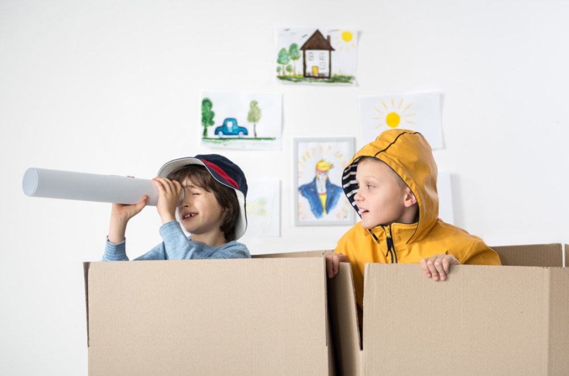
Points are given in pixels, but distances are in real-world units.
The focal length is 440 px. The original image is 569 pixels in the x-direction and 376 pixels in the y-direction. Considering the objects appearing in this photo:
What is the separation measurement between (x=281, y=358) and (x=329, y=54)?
1.31 metres

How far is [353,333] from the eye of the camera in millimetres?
663

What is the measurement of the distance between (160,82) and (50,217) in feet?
2.15

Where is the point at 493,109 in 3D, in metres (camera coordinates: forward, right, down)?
(1.72, 0.82, -0.31)

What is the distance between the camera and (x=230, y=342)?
643 millimetres

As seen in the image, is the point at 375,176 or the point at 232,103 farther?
the point at 232,103

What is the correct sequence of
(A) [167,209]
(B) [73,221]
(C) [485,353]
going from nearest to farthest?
(C) [485,353] → (A) [167,209] → (B) [73,221]

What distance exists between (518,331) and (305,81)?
1.27 meters

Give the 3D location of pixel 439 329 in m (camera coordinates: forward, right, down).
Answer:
(0.62, 0.22, 0.20)

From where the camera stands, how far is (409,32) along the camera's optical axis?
5.65 ft

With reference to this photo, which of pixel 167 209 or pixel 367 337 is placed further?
pixel 167 209

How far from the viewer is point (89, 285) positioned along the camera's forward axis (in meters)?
0.66

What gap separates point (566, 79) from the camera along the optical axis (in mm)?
1725

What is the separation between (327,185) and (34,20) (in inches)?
50.7

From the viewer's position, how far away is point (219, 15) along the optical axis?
5.56 feet

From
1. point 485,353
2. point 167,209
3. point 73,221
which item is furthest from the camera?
point 73,221

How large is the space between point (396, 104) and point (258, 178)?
611 millimetres

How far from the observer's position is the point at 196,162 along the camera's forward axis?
3.73ft

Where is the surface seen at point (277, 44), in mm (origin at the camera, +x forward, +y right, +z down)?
(1694, -25, -558)

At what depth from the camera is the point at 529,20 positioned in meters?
1.74

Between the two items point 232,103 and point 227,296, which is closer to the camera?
point 227,296

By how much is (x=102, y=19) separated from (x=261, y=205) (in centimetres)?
94

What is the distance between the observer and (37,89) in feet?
5.49
